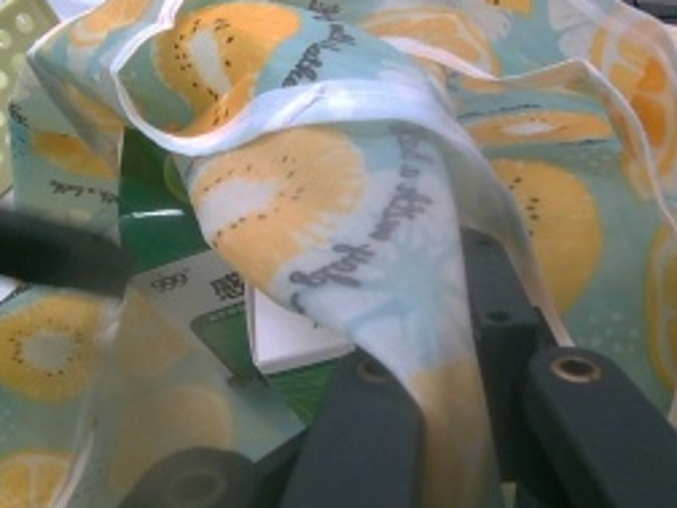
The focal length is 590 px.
From the lens, the spot at x=380, y=200 is about 8.6 centimetres away.
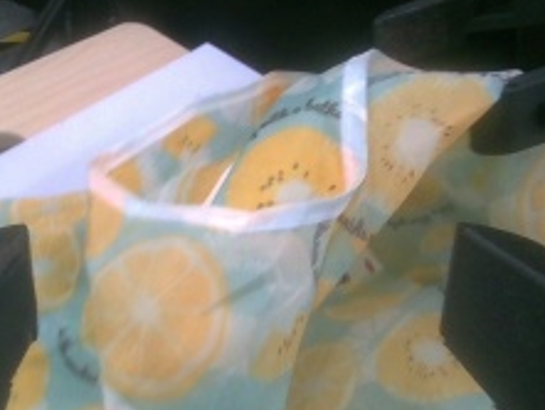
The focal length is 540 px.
From the lens, the spot at x=457, y=117 is about 18.2 centimetres away.
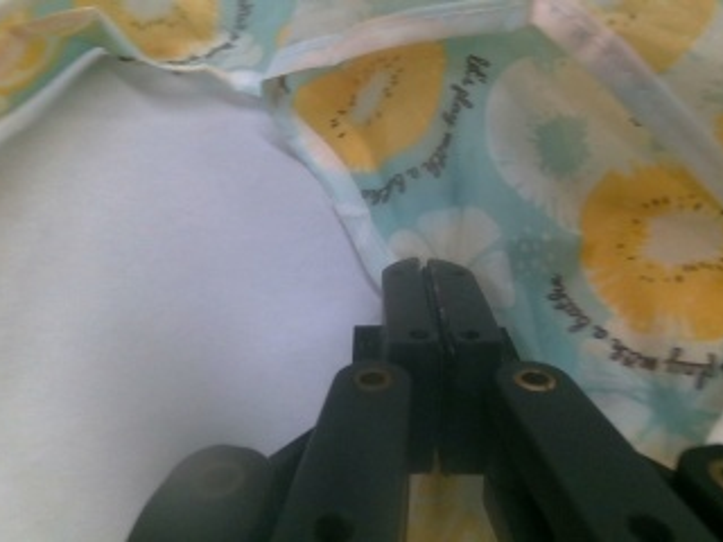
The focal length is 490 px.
From the lens, the spot at x=136, y=202 is about 14.0 centimetres away.
